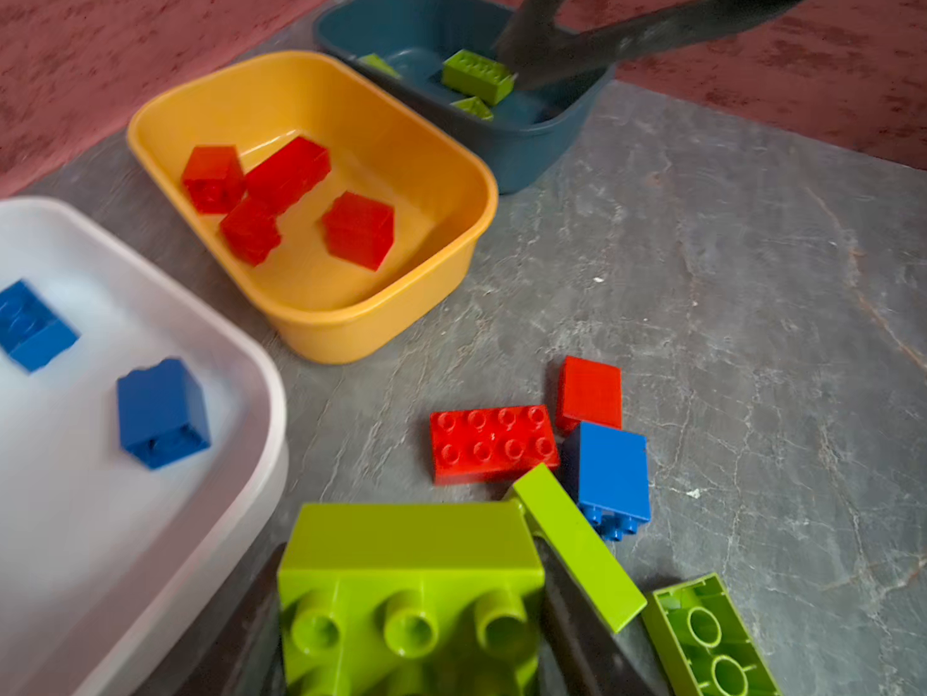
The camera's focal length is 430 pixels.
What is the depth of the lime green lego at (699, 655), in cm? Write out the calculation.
Physical size ≈ 3.6 cm
Endpoints: (666, 672), (747, 632)
Size in pixels = √((747 − 666)² + (672 − 632)²) = 90 px
Depth = focal length × physical size / size in pixels = 430 × 3.6 / 90 = 17.2 cm
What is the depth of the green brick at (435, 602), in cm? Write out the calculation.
Physical size ≈ 4.5 cm
Endpoints: (281, 602), (540, 602)
Size in pixels = 540 − 281 = 259 px
Depth = focal length × physical size / size in pixels = 430 × 4.5 / 259 = 7.5 cm
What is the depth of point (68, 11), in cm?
35.6
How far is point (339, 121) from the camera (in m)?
0.367
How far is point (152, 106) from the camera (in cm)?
30.2
